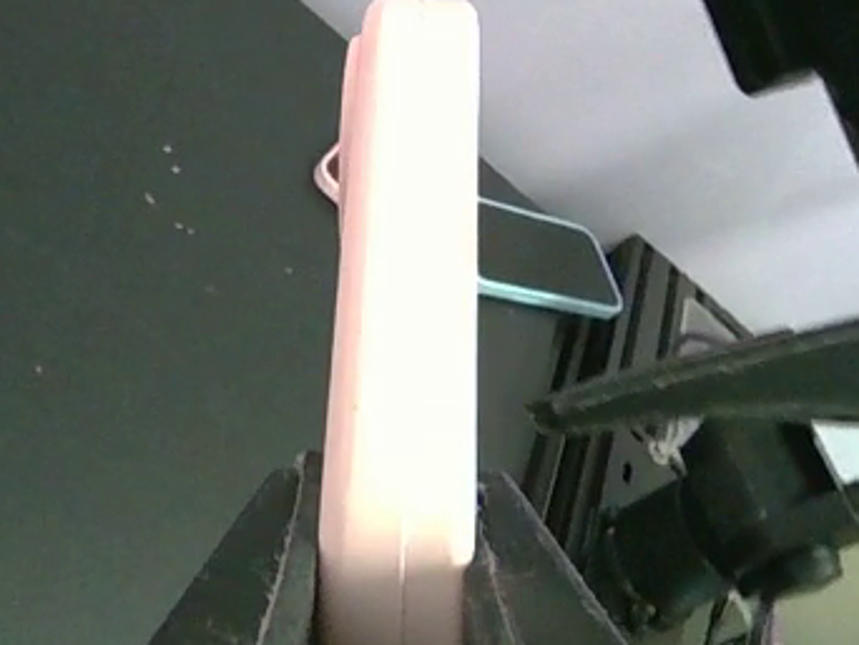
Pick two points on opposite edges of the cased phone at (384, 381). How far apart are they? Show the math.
True size ≈ 1.1 cm
Edge pixels: (333, 380), (474, 384)
Size in the image = sqrt((474 - 333)^2 + (384 - 380)^2) = 141 px
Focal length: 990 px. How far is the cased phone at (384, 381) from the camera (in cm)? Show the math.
Depth = focal length * true size / size in the image = 990 * 1.1 / 141 = 7.7 cm
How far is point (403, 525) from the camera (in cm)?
7.3
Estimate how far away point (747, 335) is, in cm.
81.6
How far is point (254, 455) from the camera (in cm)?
45.8
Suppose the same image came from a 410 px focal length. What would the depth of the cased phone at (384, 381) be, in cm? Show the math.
Depth = focal length * true size / size in the image = 410 * 1.1 / 141 = 3.2 cm
